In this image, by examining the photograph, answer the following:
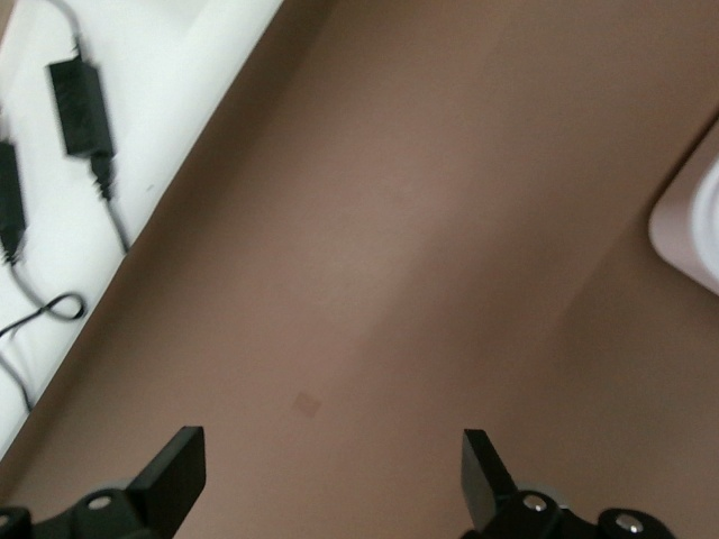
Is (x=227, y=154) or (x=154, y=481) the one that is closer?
(x=154, y=481)

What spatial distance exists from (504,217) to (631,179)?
133 millimetres

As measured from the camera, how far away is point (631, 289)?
45.4 centimetres

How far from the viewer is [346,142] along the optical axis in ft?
1.54

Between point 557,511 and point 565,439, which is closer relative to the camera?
point 557,511

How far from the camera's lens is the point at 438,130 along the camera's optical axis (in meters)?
0.46

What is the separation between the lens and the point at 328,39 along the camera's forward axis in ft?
1.52

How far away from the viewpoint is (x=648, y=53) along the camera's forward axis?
17.00 inches

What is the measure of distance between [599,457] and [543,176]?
12.15 inches

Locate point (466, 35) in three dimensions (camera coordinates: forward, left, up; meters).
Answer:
(0.449, -0.108, 0.249)

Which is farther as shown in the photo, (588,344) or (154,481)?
(588,344)

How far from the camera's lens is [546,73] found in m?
0.44

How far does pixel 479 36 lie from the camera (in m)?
0.45

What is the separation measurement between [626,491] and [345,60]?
0.56 metres

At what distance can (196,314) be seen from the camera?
0.49 meters

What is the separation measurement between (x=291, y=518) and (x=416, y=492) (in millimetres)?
147

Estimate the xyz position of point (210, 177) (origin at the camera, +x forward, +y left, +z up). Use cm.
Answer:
(48.5, 17.0, 10.8)

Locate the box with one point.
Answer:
[691,231]
